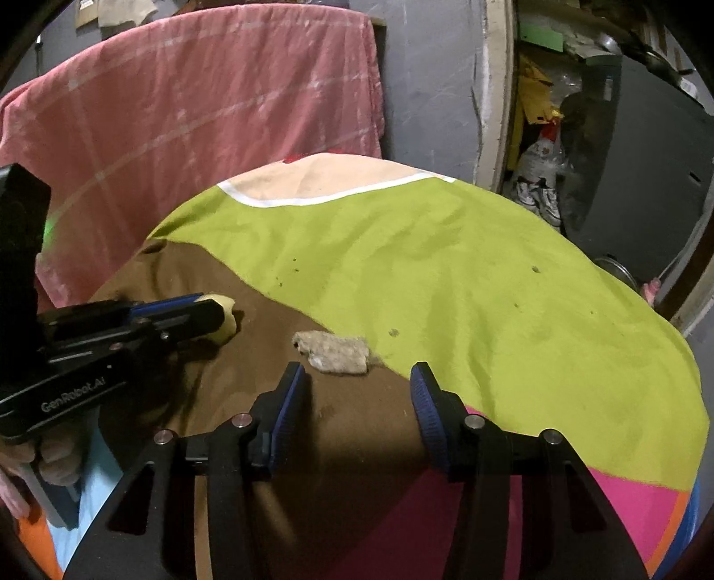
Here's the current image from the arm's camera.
<question>Can you tell if point 556,398 is closer to the camera than point 388,297?</question>
<answer>Yes</answer>
<question>How far does point 451,397 lie from the point of view of this shot?</question>
<answer>87 mm</answer>
<question>Range to point 383,283?</question>
<answer>161 mm</answer>
<question>Not the pixel distance, the real one: how far is point 388,297 from point 360,159?</question>
<answer>153 mm</answer>
<question>Distance, point 451,397 to point 383,283?</question>
<answer>87 mm</answer>
<question>Find the depth of point 360,159.</question>
<answer>234 mm</answer>
<question>From this vantage point, how far off is point 461,145?</question>
<answer>485 mm</answer>
